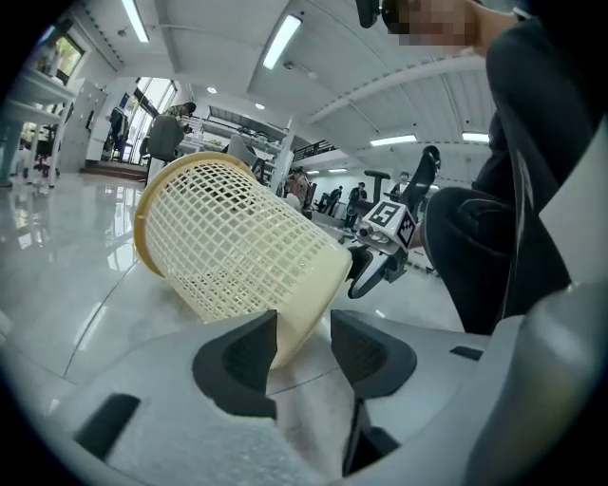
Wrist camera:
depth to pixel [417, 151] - 297cm
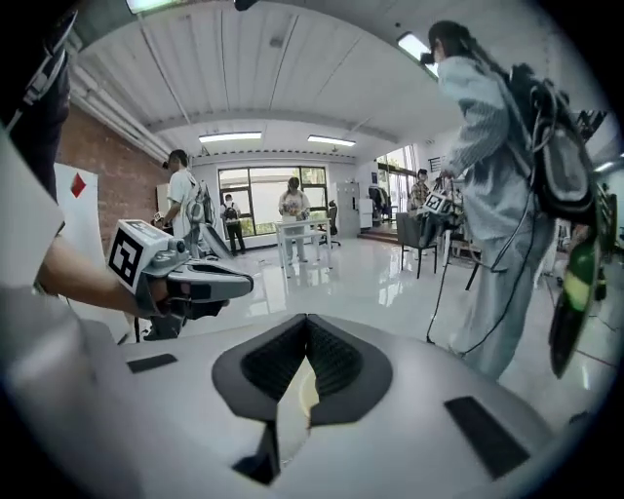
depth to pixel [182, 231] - 107cm
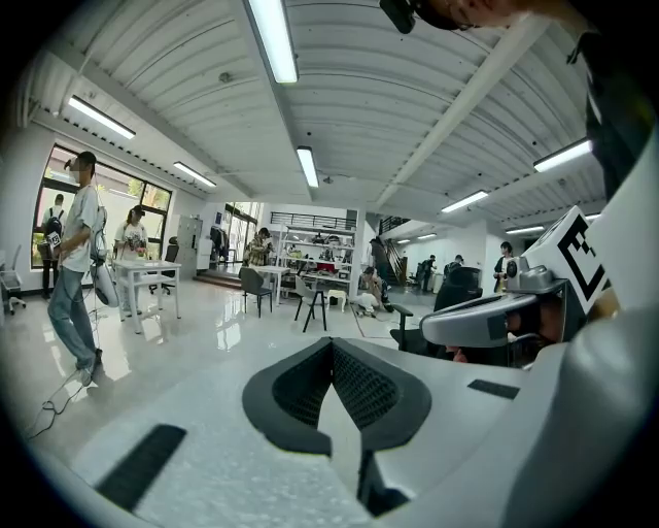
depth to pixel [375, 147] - 205cm
